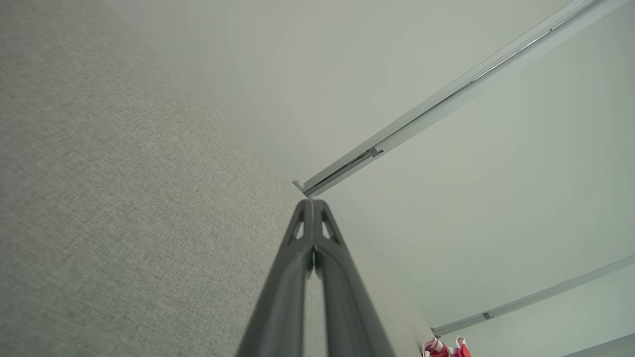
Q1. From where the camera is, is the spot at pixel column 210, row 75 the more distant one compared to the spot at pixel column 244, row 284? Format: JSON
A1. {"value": true}

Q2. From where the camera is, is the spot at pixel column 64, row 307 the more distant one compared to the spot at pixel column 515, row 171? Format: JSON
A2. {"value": false}

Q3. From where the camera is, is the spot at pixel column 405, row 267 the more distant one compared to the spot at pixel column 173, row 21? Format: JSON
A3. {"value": true}

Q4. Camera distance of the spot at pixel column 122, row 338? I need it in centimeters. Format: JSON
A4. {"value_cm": 12.7}

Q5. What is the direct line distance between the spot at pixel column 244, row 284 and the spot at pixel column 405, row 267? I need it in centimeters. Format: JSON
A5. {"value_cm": 90.5}

